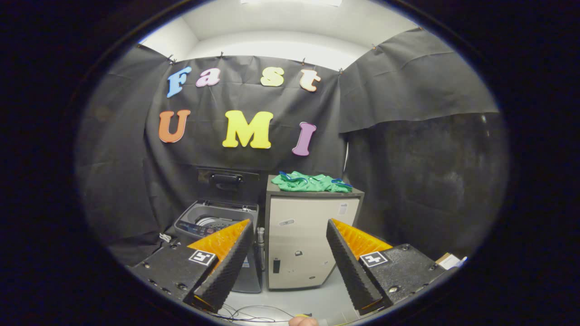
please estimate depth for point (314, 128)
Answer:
118.3 cm
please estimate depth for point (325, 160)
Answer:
123.3 cm
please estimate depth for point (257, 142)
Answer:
108.1 cm
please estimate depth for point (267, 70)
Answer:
100.0 cm
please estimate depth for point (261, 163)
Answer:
111.6 cm
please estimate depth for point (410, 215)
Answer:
58.1 cm
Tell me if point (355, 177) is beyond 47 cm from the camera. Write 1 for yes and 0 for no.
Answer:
1
